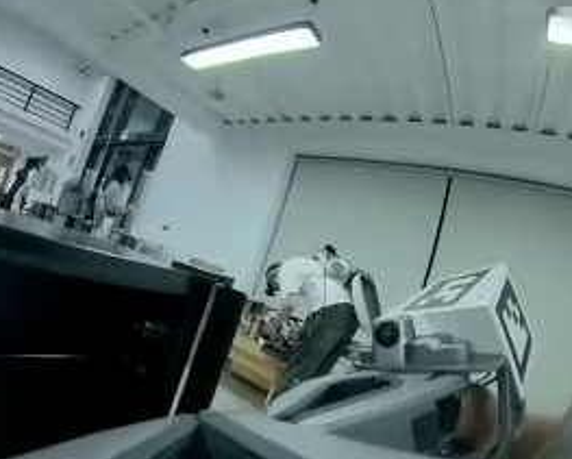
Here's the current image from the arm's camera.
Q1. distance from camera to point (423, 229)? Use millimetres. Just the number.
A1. 3460

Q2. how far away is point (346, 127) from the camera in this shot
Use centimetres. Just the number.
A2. 391.6

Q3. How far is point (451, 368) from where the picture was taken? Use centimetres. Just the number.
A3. 17.6

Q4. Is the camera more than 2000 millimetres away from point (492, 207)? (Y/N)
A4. Y.

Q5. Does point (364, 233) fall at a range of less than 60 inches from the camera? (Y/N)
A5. N.

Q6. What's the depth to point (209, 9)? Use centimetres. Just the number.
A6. 239.9

